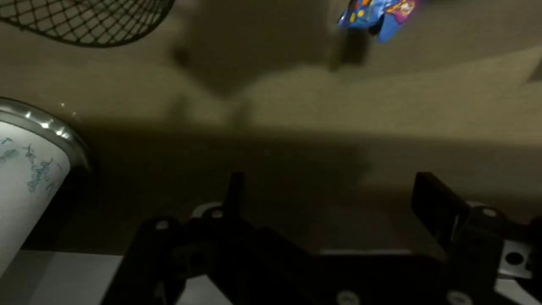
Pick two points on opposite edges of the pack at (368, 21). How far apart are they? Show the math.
Real span ≈ 6.1 cm
Edges: (338, 21), (405, 21)
Apparent span = 405 - 338 = 67 px
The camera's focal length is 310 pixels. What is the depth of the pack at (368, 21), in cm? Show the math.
Distance = focal length × real span / apparent span = 310 × 6.1 / 67 = 28.2 cm
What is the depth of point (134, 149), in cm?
45.4
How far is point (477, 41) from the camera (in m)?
0.311
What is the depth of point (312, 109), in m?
0.384
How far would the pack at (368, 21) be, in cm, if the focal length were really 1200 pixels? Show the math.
Distance = focal length × real span / apparent span = 1200 × 6.1 / 67 = 109.3 cm
